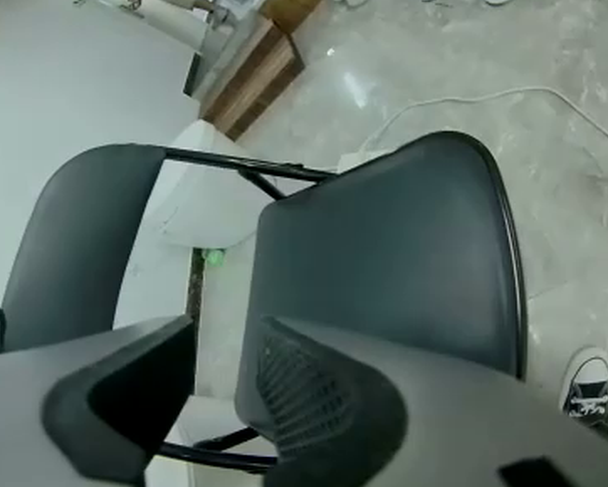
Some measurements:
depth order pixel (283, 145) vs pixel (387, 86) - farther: pixel (283, 145)
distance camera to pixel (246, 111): 143.7 cm
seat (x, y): (387, 259)
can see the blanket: false
